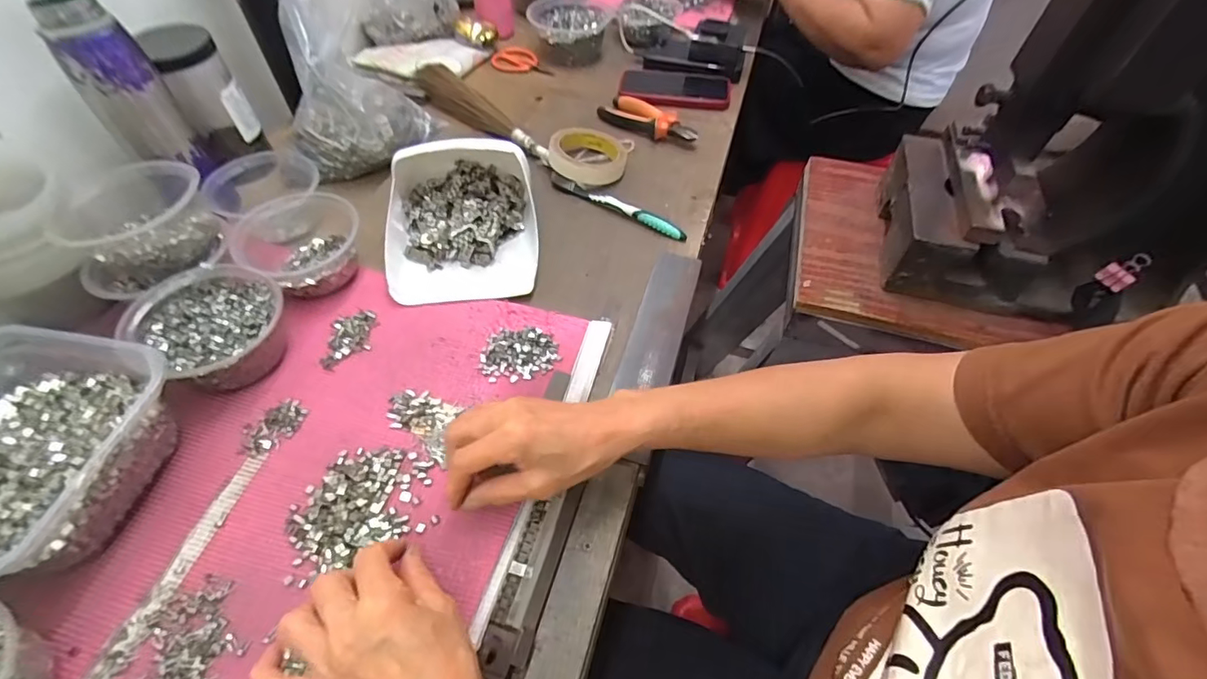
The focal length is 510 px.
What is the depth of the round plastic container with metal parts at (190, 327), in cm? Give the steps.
Edge pixels: (115, 337), (286, 337)
Physical size across the line of sight ~ 15.2 cm
Size in pixels = 286 - 115 = 171 px
Distance = focal length * physical size / size in pixels = 510 * 15.2 / 171 = 45.3 cm
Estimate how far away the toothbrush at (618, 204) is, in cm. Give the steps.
Edge pixels: (550, 177), (686, 237)
Physical size across the line of sight ~ 17.9 cm
Size in pixels = sqrt((686 - 550)**2 + (237 - 177)**2) = 149 px
Distance = focal length * physical size / size in pixels = 510 * 17.9 / 149 = 61.3 cm
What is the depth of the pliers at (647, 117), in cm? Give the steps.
Edge pixels: (600, 106), (696, 142)
Physical size across the line of sight ~ 14.6 cm
Size in pixels = sqrt((696 - 600)**2 + (142 - 106)**2) = 103 px
Distance = focal length * physical size / size in pixels = 510 * 14.6 / 103 = 72.3 cm
